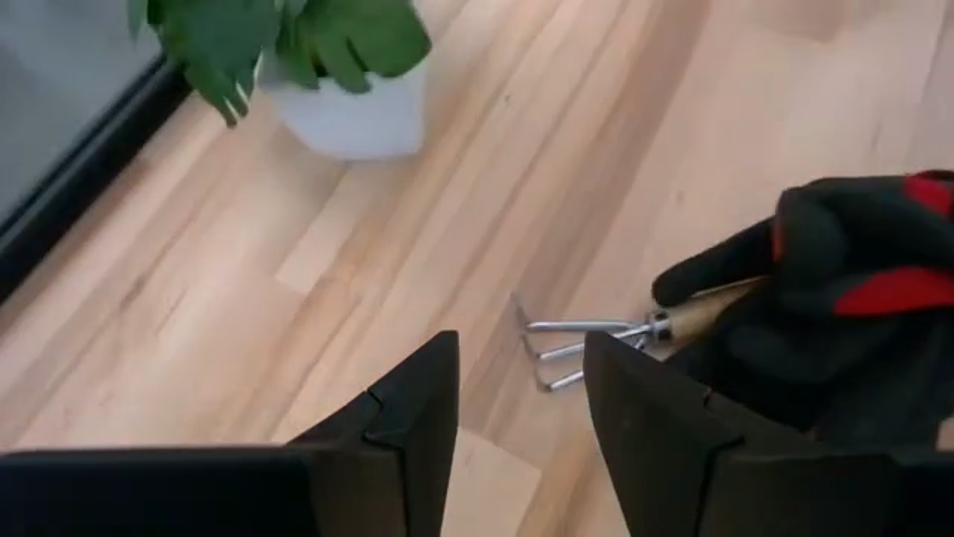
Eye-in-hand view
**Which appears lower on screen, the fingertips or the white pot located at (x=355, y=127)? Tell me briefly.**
The fingertips are lower in the camera image.

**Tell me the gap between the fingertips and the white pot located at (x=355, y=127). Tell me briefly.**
About 17.0 centimeters.

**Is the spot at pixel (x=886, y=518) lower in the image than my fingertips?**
Yes.

